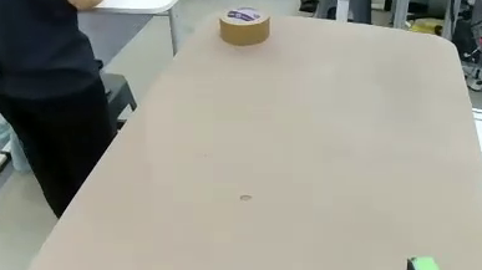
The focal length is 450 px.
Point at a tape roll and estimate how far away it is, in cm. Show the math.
Position in the image: (243, 25)
Endpoints: (221, 26), (269, 26)
Apparent span = 269 - 221 = 48 px
Actual span ≈ 10.3 cm
Distance = focal length * actual span / apparent span = 450 * 10.3 / 48 = 96.6 cm
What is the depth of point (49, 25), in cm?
90.7
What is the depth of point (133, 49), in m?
2.831
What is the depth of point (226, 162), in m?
0.671
